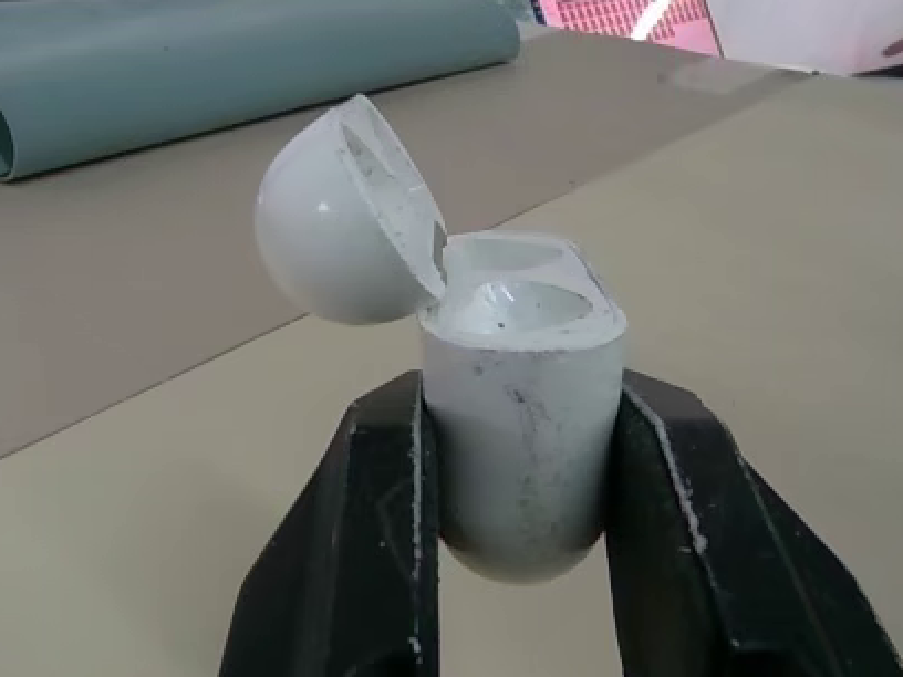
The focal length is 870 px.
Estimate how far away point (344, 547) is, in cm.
6.6
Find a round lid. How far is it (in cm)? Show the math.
Location: (348, 228)
Opposite edges: (297, 138), (397, 318)
Apparent size = sqrt((397 - 297)^2 + (318 - 138)^2) = 206 px
Real size ≈ 2.0 cm
Distance = focal length * real size / apparent size = 870 * 2.0 / 206 = 8.4 cm
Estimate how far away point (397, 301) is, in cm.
8.3
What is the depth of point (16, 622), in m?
0.171
